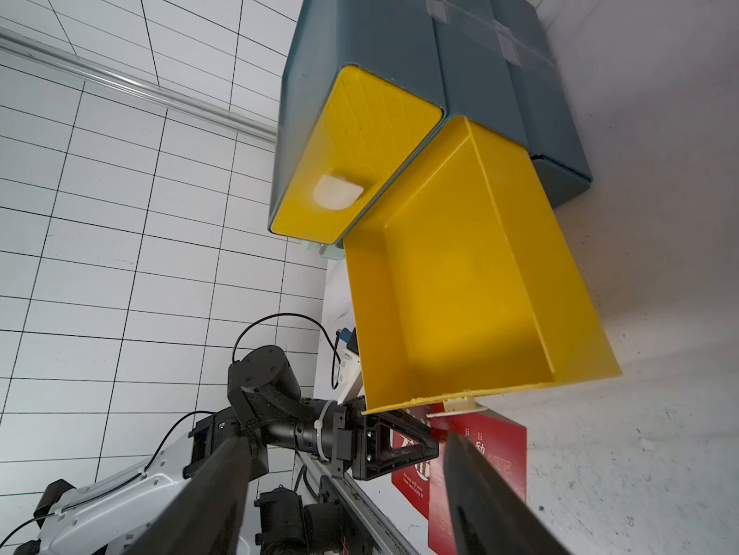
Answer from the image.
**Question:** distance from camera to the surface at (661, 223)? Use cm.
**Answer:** 23.0 centimetres

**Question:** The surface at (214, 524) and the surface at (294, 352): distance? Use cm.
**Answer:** 77.2 centimetres

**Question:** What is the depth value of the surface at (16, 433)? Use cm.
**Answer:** 53.3 centimetres

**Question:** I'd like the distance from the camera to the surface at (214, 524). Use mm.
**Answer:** 69 millimetres

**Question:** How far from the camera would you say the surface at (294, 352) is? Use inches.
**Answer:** 31.9 inches

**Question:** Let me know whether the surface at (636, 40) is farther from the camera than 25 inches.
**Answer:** no

